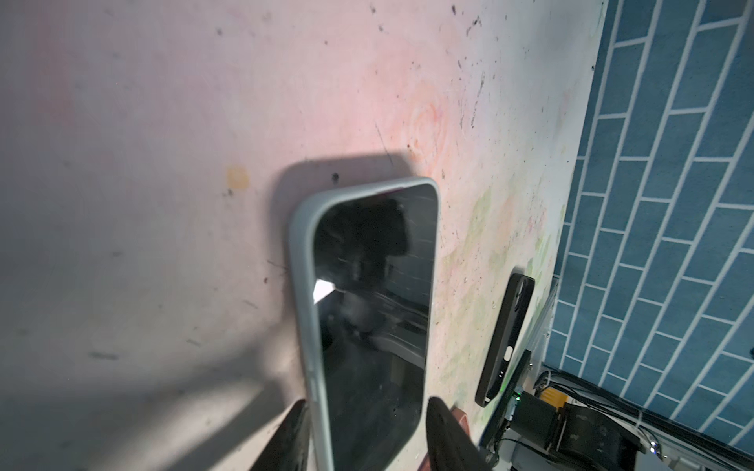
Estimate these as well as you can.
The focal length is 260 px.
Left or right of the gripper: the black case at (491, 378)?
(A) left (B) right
B
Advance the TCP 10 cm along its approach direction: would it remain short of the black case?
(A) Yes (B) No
A
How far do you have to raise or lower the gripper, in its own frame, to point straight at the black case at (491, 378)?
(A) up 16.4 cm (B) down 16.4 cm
B
